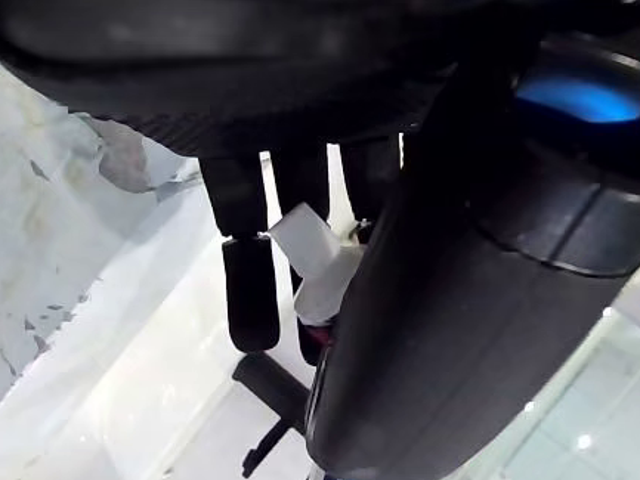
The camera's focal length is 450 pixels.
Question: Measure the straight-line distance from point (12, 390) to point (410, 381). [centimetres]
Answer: The direct distance between point (12, 390) and point (410, 381) works out to 25 centimetres.

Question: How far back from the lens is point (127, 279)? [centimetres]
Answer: Point (127, 279) is at a depth of 27 centimetres.

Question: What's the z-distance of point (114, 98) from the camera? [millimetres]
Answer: The camera is separated from point (114, 98) by 67 millimetres.

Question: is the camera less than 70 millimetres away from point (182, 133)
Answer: No.

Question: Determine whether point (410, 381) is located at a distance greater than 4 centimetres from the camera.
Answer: Yes.

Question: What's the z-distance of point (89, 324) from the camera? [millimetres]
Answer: In this image, the depth of point (89, 324) is roughly 261 millimetres.

